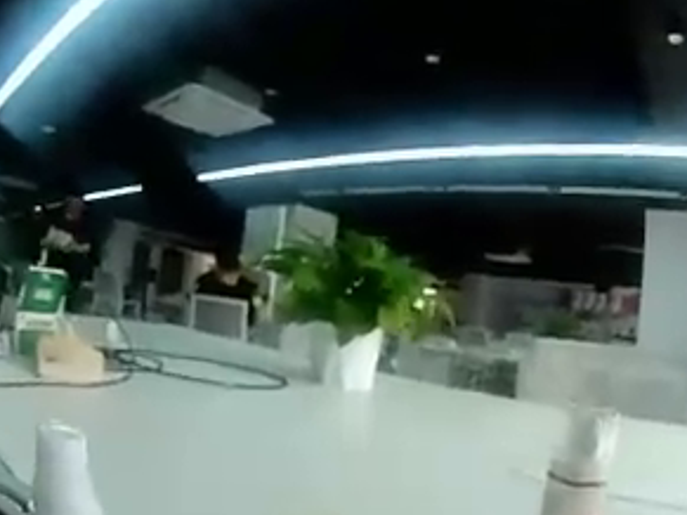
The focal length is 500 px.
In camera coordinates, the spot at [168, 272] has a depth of 5.30 m.
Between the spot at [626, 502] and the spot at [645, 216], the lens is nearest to the spot at [626, 502].
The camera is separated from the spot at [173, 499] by 0.33 m.
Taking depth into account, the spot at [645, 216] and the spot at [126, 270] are 5.68 m apart.
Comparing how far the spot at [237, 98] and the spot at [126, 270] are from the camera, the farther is the spot at [126, 270].
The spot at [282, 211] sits 5.86 m from the camera.
